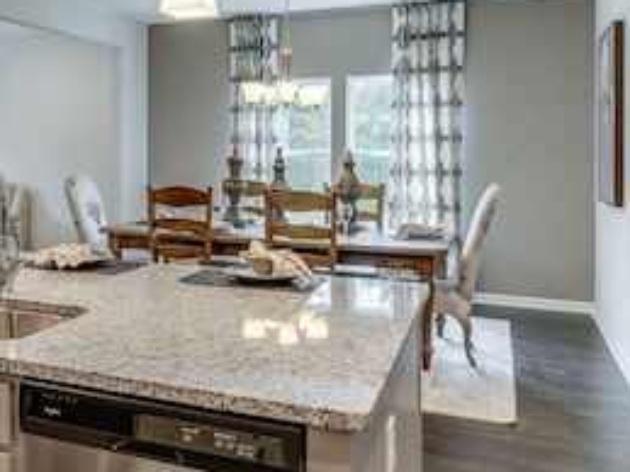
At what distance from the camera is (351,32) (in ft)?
22.9

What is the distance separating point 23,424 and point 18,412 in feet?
0.09

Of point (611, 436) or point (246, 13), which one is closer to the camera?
point (611, 436)

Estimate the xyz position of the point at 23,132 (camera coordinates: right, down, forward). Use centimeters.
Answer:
(-305, -107, 722)

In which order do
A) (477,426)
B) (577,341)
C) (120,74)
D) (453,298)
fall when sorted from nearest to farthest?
(477,426) → (453,298) → (577,341) → (120,74)

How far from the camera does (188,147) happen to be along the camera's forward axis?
732 cm

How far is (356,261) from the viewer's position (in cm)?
469

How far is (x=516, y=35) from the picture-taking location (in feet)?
21.7

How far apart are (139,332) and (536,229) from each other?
5.48 meters

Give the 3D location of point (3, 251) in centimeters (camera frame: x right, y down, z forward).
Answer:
(-92, 6, 206)

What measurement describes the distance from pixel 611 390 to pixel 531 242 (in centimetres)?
226

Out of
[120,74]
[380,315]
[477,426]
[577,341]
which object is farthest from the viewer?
[120,74]

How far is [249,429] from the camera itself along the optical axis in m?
1.37

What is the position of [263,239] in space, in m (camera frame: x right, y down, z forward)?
(-0.34, 0.02, 4.64)

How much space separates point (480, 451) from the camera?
144 inches

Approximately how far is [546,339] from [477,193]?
150cm

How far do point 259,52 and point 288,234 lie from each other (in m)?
3.09

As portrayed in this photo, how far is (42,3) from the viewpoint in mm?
5359

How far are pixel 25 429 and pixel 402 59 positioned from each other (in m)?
5.75

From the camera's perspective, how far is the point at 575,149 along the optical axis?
6.65 m

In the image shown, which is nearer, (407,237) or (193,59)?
(407,237)

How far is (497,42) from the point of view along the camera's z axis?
262 inches
